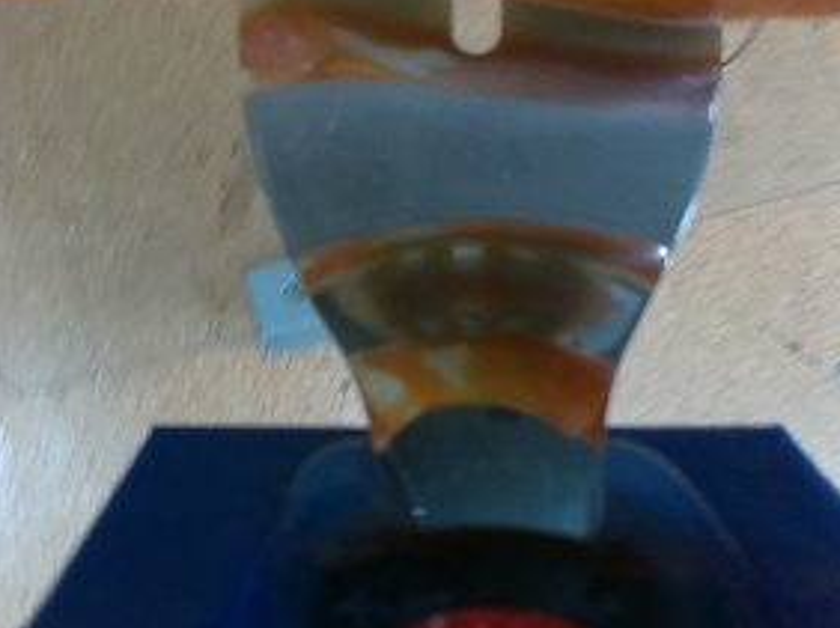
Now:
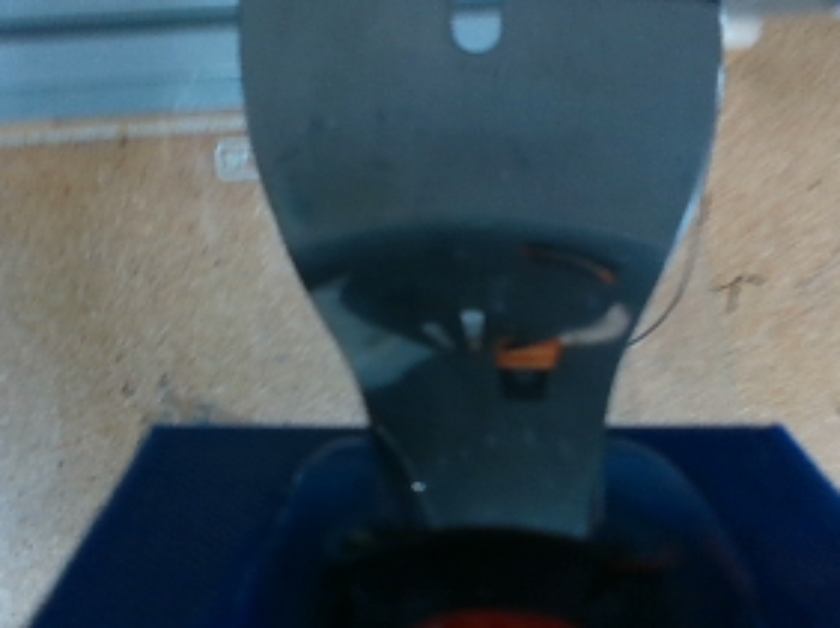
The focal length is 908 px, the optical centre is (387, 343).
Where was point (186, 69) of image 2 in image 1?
out of view
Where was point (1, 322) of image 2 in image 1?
[71, 95]
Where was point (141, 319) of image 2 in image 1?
[209, 81]
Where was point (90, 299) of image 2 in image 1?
[156, 63]
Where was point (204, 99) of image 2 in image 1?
out of view
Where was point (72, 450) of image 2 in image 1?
[159, 218]
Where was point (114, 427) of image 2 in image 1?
[197, 192]
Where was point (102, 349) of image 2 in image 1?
[174, 114]
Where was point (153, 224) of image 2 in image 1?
out of view
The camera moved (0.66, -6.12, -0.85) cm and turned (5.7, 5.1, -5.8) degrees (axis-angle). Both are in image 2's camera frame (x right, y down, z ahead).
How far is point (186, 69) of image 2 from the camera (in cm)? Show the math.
Match in image 1: out of view, so can't triangulate
Estimated depth ≈ 28.5 cm
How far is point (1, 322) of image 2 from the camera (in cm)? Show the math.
Match in image 1: (71, 95)
Lens distortion: small
With the camera's turn undone = (71, 95) rotated by (-5.7, -5.1, 5.8) degrees = (9, 148)
Shift in y = 148 − 322 = -174 px
Pixels from centre = 148 − 343 = -195 px
Depth = (focal length × move down − pixels from centre × move ahead) / shift = (908 × (-6.12) − (-195) × (-0.85)) / (-174) = (-5556.96 − 165.75) / (-174) = -5722.71 / (-174) = 32.9 cm
